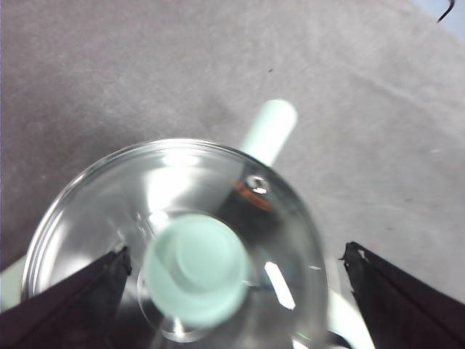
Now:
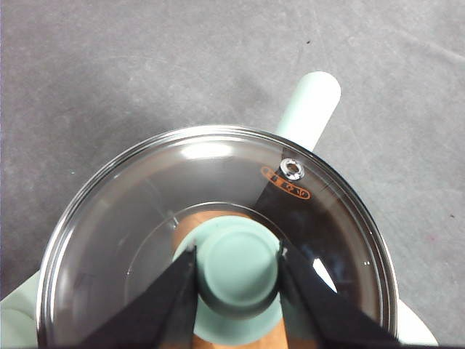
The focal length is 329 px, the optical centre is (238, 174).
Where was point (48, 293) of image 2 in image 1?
[32, 274]
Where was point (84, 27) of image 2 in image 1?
[62, 41]
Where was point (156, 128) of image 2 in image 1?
[127, 138]
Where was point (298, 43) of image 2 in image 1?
[261, 71]
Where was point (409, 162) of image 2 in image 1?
[354, 180]
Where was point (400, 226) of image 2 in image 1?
[345, 236]
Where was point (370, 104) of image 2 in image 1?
[323, 128]
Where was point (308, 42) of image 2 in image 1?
[270, 70]
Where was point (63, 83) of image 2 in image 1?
[38, 92]
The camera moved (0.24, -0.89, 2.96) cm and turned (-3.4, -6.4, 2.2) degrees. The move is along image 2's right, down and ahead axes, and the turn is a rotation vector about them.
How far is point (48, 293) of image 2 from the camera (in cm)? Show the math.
Match in image 1: (32, 274)
Lens distortion: small
Without the rotation = (32, 274) rotated by (3.4, 6.4, -2.2) degrees = (86, 254)
Shift in y = 254 − 293 = -39 px
Pixels from centre = 254 − 174 = 80 px
Depth = (focal length × move down − pixels from centre × move ahead) ÷ shift = (329 × (-0.89) − 80 × 2.96) ÷ (-39) = (-292.81 − 236.8) ÷ (-39) = -529.61 ÷ (-39) = 13.6 cm
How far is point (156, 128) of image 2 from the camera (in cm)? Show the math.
Match in image 1: (127, 138)
Lens distortion: small
Without the rotation = (127, 138) rotated by (3.4, 6.4, -2.2) degrees = (164, 123)
Shift in x = 164 − 156 = 8 px, too small to triangulate
Estimated depth ≈ 33.3 cm
